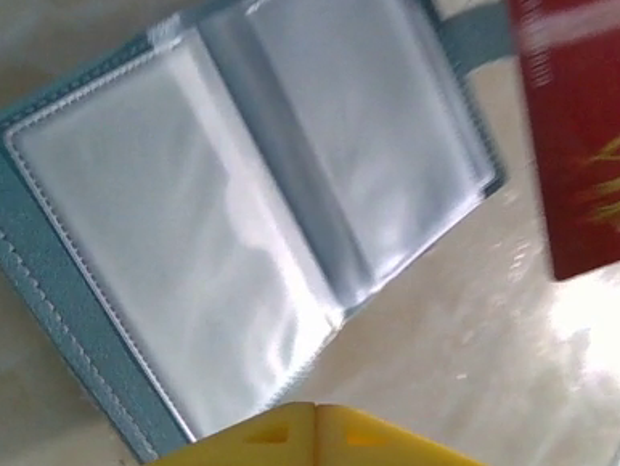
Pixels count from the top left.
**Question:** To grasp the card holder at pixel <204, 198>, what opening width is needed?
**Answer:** about 10.0 cm

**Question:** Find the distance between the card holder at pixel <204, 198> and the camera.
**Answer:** about 15.8 cm

